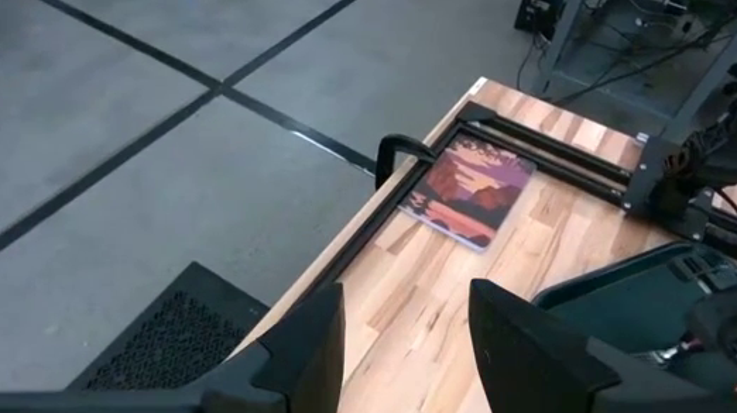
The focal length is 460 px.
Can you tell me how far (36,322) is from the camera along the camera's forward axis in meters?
1.52

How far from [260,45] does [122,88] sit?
787 millimetres

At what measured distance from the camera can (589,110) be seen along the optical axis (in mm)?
2312

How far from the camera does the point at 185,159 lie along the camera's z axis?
2.06 metres

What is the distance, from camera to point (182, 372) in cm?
83.2

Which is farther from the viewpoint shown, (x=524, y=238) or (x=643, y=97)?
(x=643, y=97)

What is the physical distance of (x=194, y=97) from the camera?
2347mm

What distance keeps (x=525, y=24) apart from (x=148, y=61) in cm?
224.7

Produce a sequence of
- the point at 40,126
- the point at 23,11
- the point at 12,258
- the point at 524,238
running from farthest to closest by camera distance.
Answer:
the point at 23,11 > the point at 40,126 > the point at 12,258 > the point at 524,238

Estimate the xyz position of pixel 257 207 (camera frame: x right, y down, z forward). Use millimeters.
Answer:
(-458, 7, 1884)

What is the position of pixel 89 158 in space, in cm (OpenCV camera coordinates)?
(-125.6, -21.5, 203.7)

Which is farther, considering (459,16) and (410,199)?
(459,16)

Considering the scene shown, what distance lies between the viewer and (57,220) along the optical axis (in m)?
1.80

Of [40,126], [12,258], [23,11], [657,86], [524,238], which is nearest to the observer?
[524,238]

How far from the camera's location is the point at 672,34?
8.711 feet

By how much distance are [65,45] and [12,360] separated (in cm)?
192.3

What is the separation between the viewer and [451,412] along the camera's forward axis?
548 mm

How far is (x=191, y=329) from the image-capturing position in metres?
0.89

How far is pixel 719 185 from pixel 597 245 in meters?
0.18

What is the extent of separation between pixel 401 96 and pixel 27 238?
1.79m

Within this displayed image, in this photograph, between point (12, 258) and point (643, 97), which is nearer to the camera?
point (12, 258)

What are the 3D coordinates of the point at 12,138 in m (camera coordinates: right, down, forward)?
(-1.657, -0.314, 2.094)

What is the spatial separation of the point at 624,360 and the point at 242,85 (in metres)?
2.55
